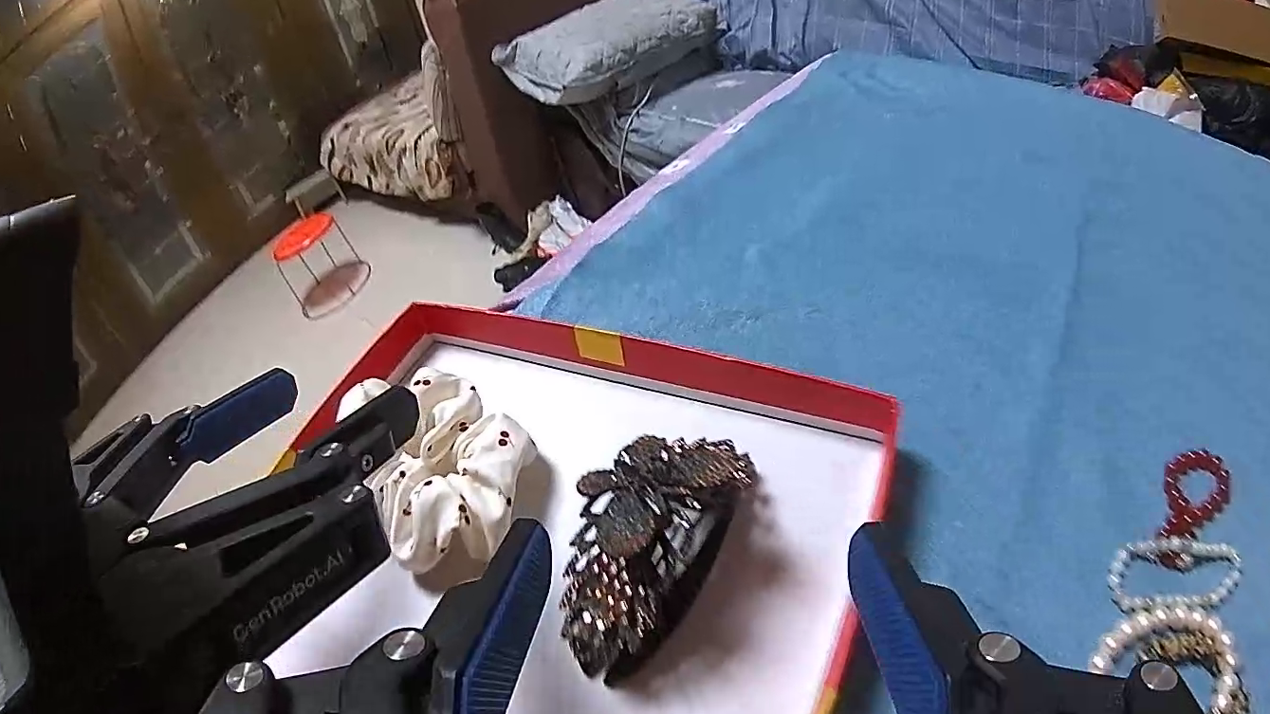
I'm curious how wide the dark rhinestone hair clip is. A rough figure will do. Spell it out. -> Two inches.
